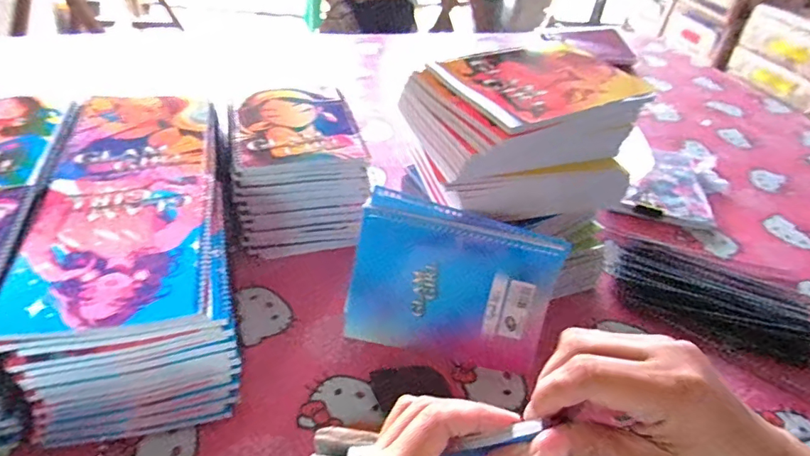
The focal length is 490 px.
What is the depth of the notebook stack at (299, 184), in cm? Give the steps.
Edges: (296, 87), (296, 255)
True size ~ 22.3 cm
Size in pixels = 255 - 87 = 168 px
Depth = focal length * true size / size in pixels = 490 * 22.3 / 168 = 65.0 cm
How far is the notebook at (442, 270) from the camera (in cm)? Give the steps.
Edges: (354, 259), (545, 315)
True size ~ 20.3 cm
Size in pixels = sqrt((545 - 354)**2 + (315 - 259)**2) = 199 px
Depth = focal length * true size / size in pixels = 490 * 20.3 / 199 = 50.0 cm
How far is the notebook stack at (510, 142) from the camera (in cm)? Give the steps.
Edges: (399, 99), (653, 99)
True size ~ 27.6 cm
Size in pixels = 653 - 399 = 254 px
Depth = focal length * true size / size in pixels = 490 * 27.6 / 254 = 53.2 cm
